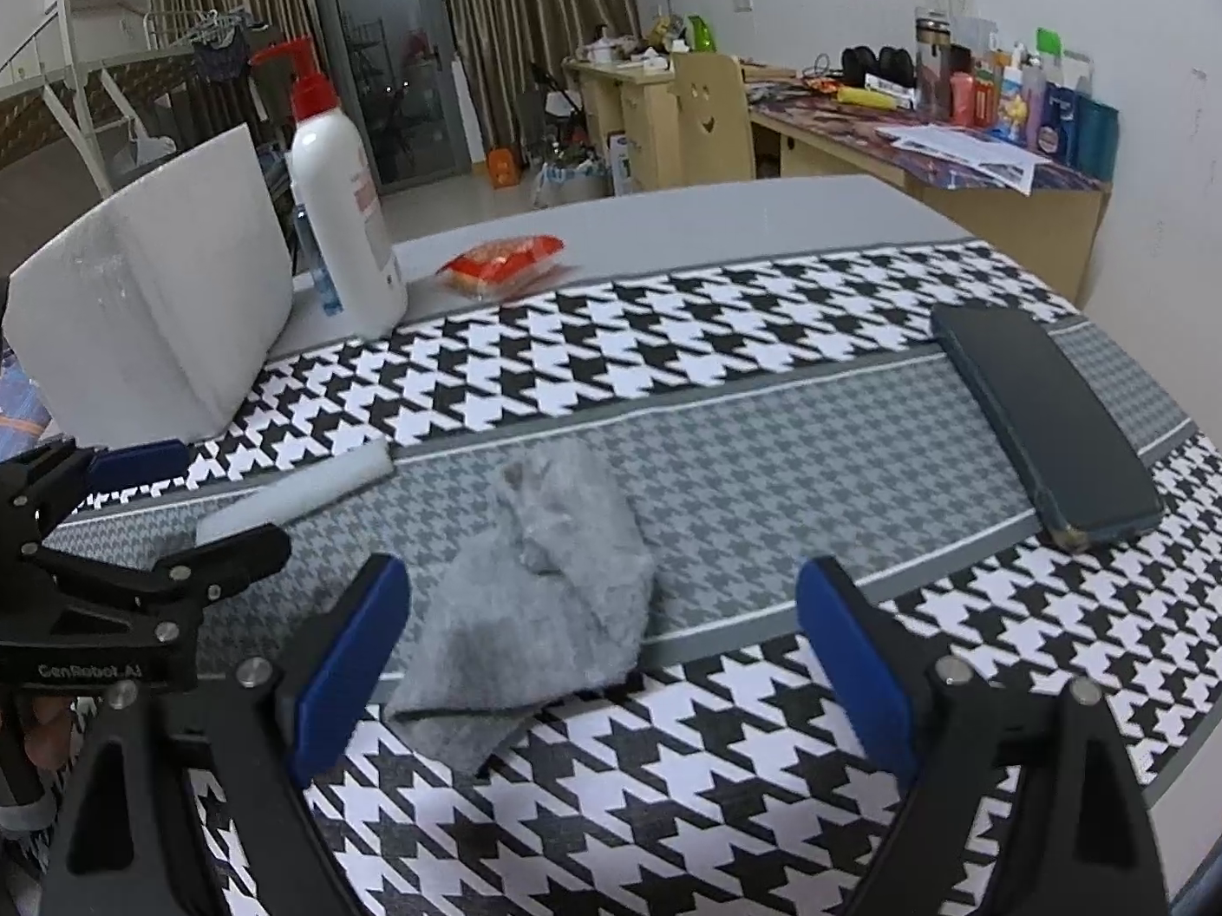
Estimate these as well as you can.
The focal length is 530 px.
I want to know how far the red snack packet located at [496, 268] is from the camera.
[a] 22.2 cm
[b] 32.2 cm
[b] 32.2 cm
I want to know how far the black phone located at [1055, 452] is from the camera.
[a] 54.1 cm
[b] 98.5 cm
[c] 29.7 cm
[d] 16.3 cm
[d] 16.3 cm
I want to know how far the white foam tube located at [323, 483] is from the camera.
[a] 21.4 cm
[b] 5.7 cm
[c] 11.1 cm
[a] 21.4 cm
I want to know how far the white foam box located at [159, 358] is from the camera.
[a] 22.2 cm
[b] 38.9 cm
[a] 22.2 cm
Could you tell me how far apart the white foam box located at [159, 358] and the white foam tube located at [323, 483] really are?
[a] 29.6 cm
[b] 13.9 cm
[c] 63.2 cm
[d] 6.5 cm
[b] 13.9 cm
